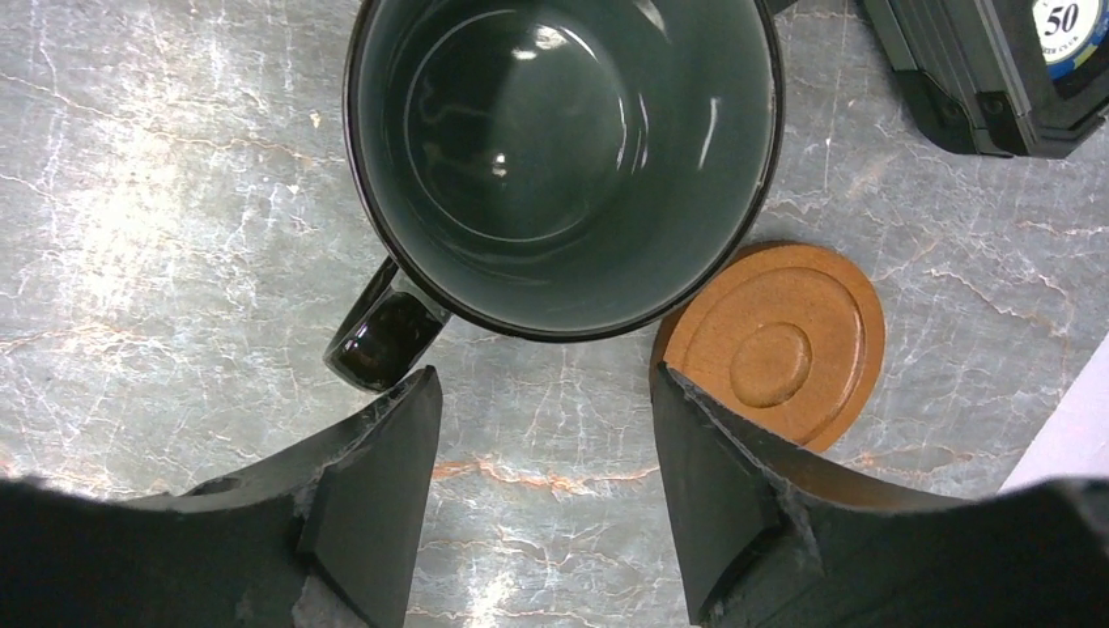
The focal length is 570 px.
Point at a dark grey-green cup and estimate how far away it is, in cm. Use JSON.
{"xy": [564, 123], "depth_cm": 19.4}
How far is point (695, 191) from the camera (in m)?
0.142
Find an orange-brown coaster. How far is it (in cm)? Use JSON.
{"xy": [776, 339], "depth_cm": 24.6}
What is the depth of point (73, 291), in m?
0.185
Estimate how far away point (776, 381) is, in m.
0.253
